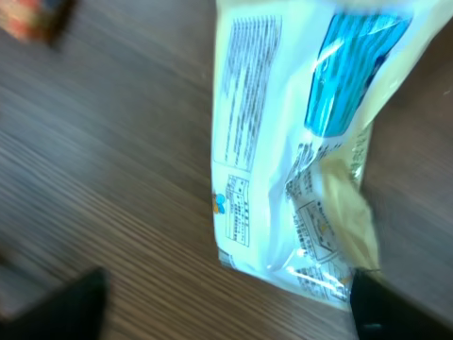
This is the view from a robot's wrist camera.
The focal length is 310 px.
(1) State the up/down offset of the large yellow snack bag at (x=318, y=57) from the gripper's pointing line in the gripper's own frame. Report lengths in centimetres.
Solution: 5.9 cm up.
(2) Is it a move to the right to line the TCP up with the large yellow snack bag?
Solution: Yes.
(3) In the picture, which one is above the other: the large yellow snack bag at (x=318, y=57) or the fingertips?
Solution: The large yellow snack bag at (x=318, y=57).
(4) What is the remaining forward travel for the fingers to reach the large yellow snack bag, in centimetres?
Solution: 8.1 cm.
